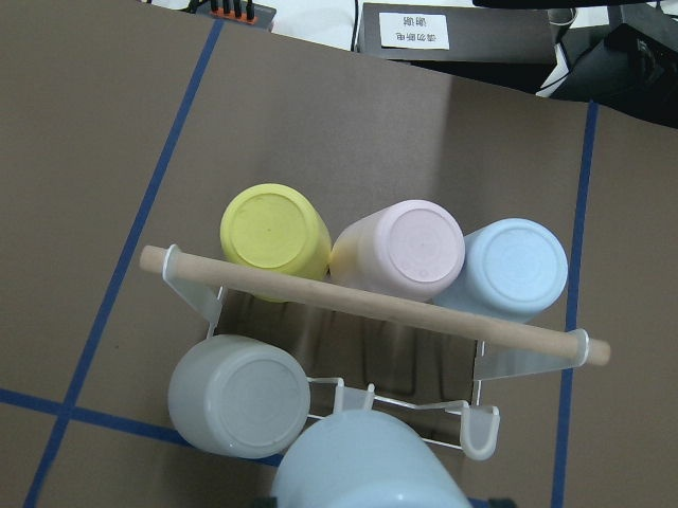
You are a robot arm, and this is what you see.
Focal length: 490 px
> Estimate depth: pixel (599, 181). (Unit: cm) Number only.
49.1
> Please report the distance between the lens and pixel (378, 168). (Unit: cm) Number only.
47.6
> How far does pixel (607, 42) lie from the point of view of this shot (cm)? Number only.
61.4
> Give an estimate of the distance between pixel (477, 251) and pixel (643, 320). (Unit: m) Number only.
0.266
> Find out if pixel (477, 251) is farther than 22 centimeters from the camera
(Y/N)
Y
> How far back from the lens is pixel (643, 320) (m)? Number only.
0.451
